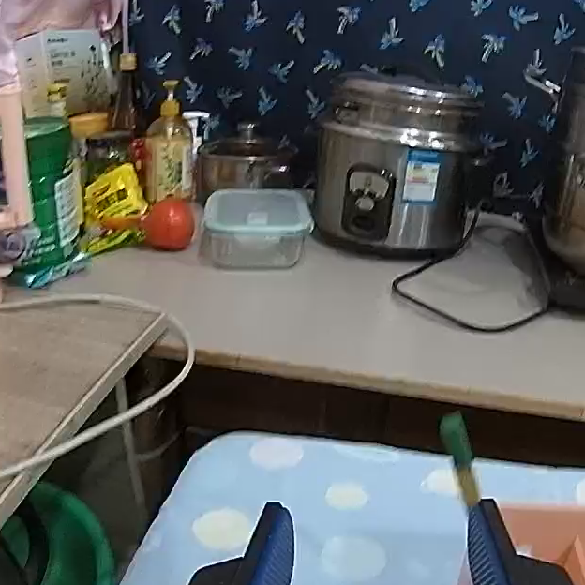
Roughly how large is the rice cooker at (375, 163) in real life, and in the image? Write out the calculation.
Actual size ≈ 22.5 cm
Edge pixels: (318, 159), (472, 171)
Apparent size = √((472 - 318)² + (171 - 159)²) = 154 px
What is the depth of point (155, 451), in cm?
74.9
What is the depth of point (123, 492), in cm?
67.4
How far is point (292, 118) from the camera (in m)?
1.047
